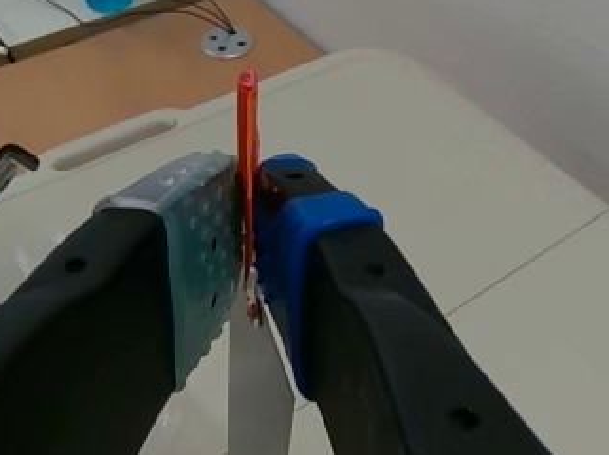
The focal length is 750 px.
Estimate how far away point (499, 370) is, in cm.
45.6
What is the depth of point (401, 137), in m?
0.602
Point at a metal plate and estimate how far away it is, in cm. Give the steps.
Pixel: (224, 46)
Opposite edges: (202, 46), (252, 40)
Span in pixels = sqrt((252 - 202)**2 + (46 - 40)**2) = 50 px
Real span ~ 7.3 cm
Depth = focal length * real span / span in pixels = 750 * 7.3 / 50 = 109.5 cm
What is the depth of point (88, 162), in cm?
57.8
